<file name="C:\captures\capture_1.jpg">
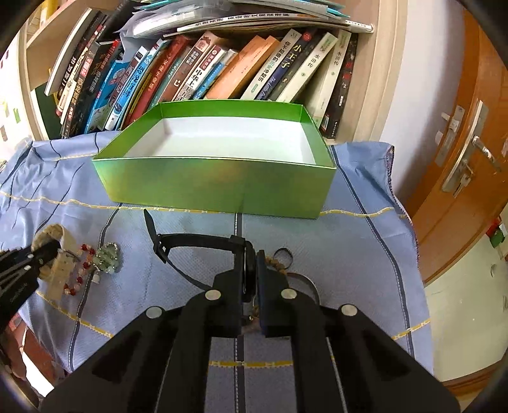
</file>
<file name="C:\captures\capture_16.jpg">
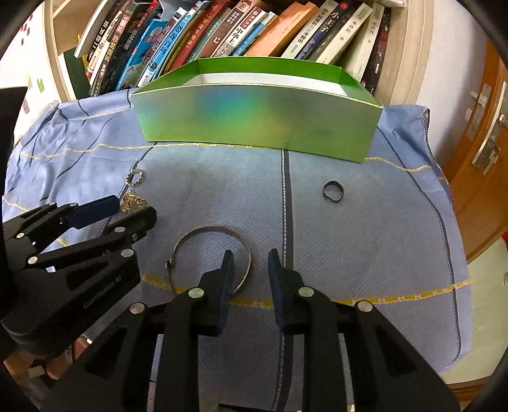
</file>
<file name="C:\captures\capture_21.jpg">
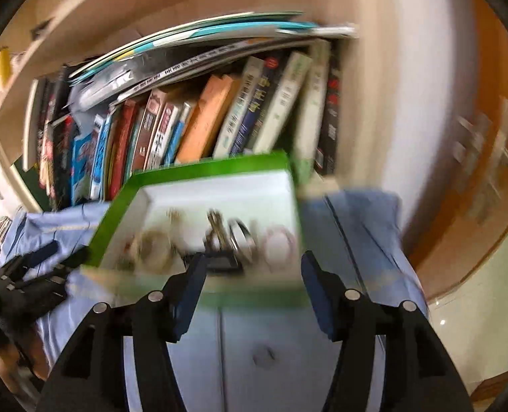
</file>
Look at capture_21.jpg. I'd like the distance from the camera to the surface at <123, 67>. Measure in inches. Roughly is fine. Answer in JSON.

{"value_in": 6}

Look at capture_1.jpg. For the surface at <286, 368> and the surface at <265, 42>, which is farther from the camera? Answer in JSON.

{"value": "surface at <265, 42>"}

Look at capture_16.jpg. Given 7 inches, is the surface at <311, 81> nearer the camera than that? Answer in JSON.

{"value": false}

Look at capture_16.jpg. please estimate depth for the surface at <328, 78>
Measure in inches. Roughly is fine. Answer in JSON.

{"value_in": 11}

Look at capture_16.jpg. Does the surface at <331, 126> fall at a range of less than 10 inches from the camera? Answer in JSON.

{"value": true}

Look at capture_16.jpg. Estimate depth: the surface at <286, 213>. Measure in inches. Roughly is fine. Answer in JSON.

{"value_in": 6}

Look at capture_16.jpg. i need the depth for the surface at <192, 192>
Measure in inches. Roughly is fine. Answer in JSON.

{"value_in": 7}

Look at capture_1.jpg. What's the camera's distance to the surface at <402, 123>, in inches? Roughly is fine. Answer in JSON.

{"value_in": 12}

